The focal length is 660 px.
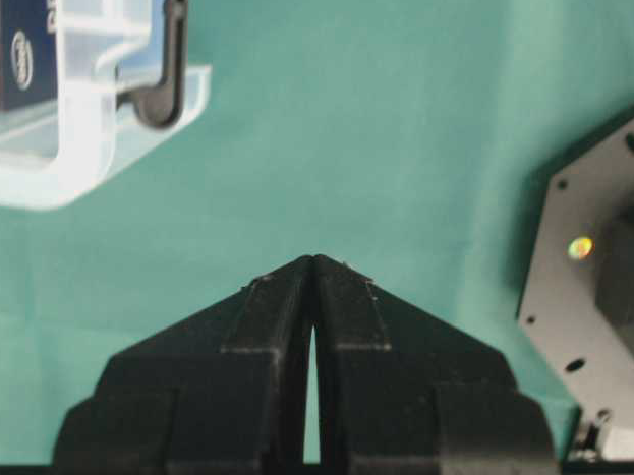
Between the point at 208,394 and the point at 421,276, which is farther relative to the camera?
the point at 421,276

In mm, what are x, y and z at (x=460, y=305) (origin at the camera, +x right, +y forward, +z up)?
(87, 400, -41)

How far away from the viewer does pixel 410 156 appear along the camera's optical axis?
0.38 meters

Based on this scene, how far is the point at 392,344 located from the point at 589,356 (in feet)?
1.08

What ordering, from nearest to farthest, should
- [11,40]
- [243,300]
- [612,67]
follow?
1. [243,300]
2. [11,40]
3. [612,67]

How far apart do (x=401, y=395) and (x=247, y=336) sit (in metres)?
0.03

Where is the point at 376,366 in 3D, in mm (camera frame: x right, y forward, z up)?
(8, 86, -17)

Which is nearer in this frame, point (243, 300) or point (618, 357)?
point (243, 300)

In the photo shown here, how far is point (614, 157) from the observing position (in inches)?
13.48

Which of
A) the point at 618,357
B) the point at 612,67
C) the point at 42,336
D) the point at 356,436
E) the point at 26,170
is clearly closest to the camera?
the point at 356,436

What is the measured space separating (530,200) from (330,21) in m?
0.15

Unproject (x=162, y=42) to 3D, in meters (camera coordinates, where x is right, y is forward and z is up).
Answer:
(-0.062, 0.265, 0.078)

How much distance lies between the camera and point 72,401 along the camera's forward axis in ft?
1.47

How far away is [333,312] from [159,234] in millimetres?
311

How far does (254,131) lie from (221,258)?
0.268 feet

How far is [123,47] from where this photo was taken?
206mm

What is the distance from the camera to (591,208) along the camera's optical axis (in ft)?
1.16

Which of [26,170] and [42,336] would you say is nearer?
[26,170]

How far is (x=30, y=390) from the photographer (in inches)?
17.62

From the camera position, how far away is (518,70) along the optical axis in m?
0.35

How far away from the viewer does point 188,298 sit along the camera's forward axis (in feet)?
1.36

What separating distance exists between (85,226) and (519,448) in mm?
370

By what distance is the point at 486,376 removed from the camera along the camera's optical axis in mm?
82
